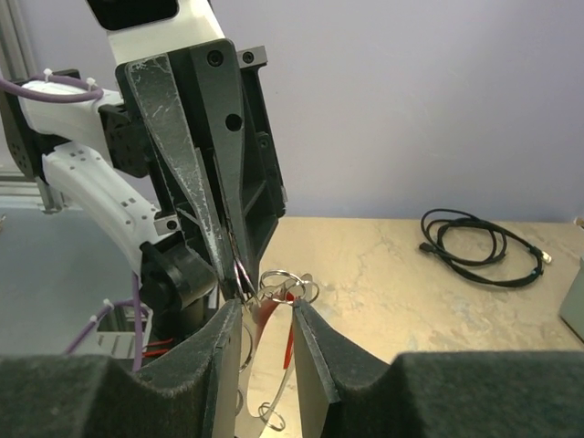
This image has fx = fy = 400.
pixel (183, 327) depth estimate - 18.4 in.
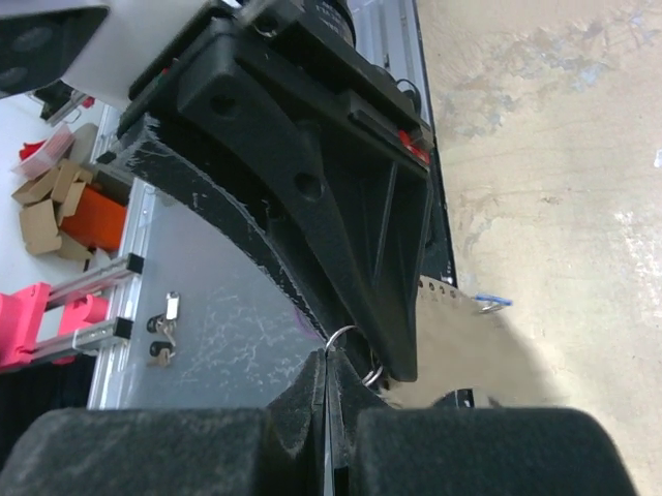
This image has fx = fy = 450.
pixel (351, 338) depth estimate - 6.4 in.
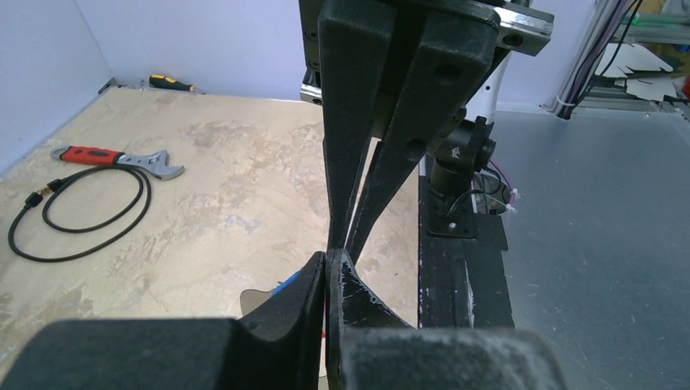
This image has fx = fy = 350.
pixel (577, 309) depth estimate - 16.7 in.
